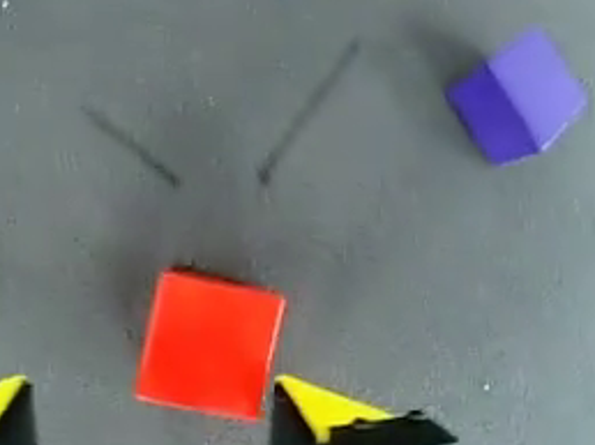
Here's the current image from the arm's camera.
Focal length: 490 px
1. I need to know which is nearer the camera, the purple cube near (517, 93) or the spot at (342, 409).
The spot at (342, 409), by the look of it.
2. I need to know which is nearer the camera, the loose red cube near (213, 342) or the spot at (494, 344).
The loose red cube near (213, 342), by the look of it.
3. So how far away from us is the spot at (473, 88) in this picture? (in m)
The depth is 0.141 m.
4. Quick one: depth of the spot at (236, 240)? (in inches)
The spot at (236, 240) sits about 5.4 in away.
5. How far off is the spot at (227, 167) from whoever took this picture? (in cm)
The depth is 13.8 cm.
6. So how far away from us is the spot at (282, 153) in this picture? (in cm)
Maybe 14.2 cm.
